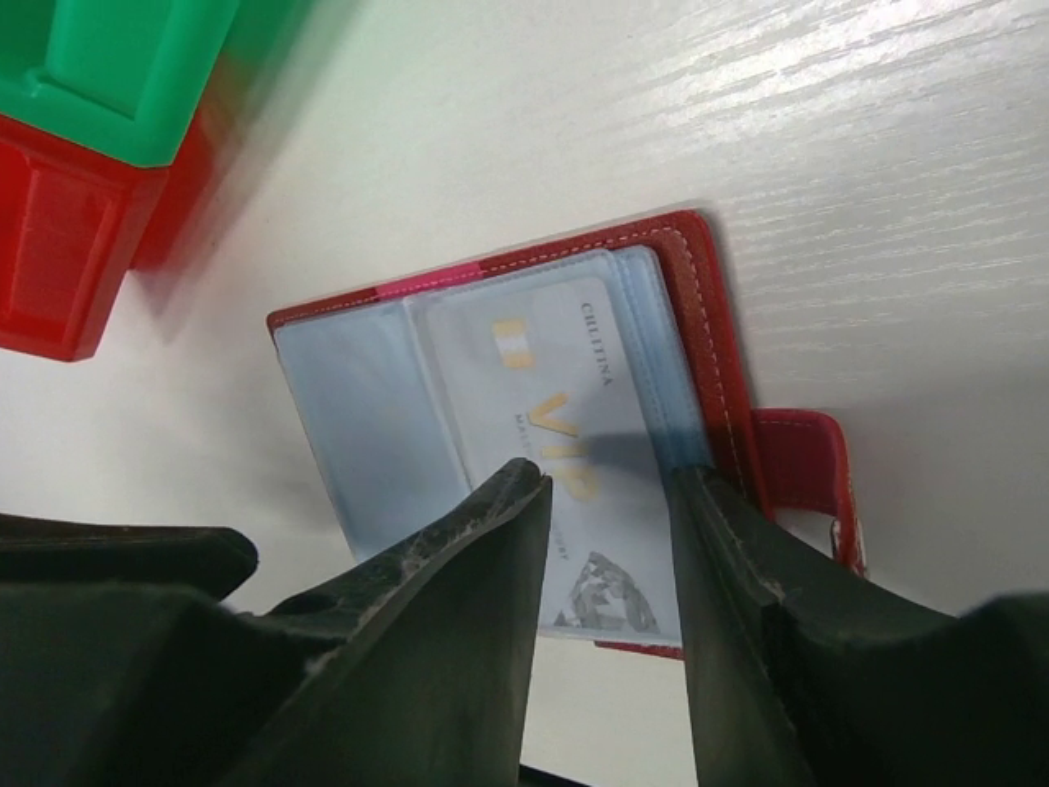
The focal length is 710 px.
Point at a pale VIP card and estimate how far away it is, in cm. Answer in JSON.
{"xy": [523, 348], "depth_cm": 16.0}
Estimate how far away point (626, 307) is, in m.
0.142
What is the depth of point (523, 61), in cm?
14.4
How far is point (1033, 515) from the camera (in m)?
0.120
